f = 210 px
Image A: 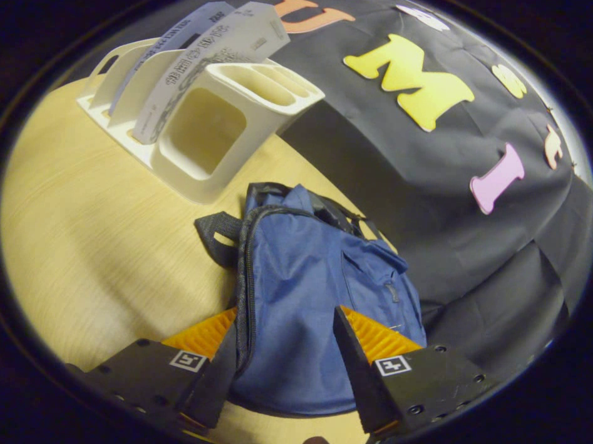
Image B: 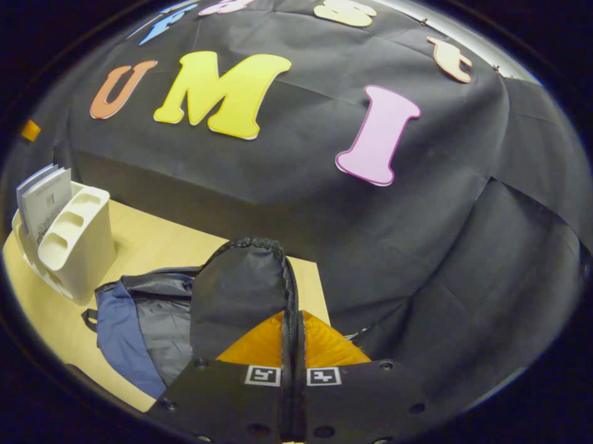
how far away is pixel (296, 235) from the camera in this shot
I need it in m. 0.656 m
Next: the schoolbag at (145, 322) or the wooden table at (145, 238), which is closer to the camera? The schoolbag
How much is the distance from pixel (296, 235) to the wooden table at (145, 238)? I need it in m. 0.488 m
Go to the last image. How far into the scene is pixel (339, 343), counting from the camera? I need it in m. 0.091 m
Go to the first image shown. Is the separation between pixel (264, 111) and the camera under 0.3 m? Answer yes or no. Yes
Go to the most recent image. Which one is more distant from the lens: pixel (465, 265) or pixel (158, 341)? Pixel (465, 265)
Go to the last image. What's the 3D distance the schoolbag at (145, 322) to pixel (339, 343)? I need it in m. 0.399 m
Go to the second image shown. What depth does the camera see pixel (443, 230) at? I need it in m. 0.591 m
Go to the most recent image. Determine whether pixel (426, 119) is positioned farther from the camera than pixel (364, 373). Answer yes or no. Yes
